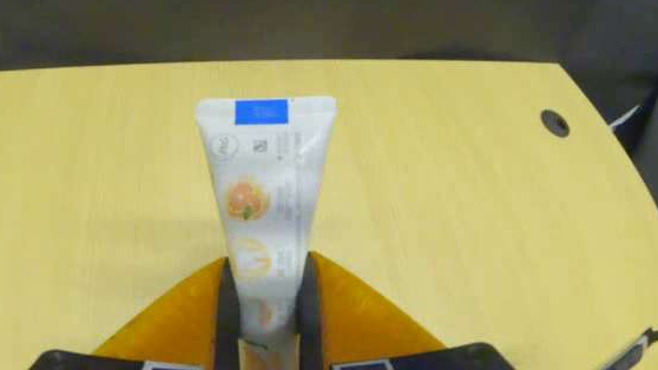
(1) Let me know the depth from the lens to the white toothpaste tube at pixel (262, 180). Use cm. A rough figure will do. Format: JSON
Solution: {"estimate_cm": 11}
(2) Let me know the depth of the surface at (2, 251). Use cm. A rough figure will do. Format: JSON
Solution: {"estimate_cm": 28}
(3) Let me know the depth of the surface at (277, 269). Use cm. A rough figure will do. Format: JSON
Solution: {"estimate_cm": 12}
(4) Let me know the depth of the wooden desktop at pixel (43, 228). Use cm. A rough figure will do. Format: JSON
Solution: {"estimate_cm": 31}
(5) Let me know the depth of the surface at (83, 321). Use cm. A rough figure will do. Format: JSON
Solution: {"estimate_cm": 27}
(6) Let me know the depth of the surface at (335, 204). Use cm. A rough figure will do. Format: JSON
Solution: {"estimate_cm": 40}
